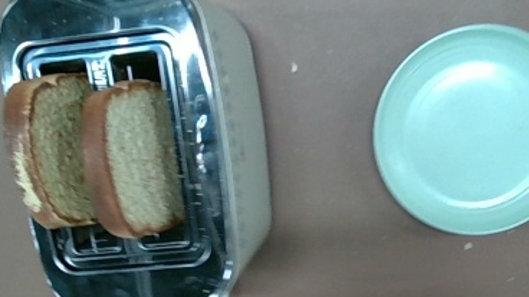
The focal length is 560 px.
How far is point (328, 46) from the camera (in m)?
0.546
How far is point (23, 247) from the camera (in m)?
0.611
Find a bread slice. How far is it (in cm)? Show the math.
Location: (128, 141)
Opposite edges: (118, 83), (141, 235)
Size in the image = sqrt((141 - 118)^2 + (235 - 83)^2) = 154 px
Real size: about 10.2 cm
Distance = focal length * real size / size in the image = 560 * 10.2 / 154 = 37.1 cm
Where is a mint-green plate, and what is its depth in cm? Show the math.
Location: (480, 126)
Opposite edges: (480, 25), (480, 233)
Size in the image = 233 - 25 = 208 px
Real size: about 20.0 cm
Distance = focal length * real size / size in the image = 560 * 20.0 / 208 = 53.8 cm
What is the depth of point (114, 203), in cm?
35.4
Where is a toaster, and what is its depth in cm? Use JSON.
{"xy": [109, 26], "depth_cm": 37.7}
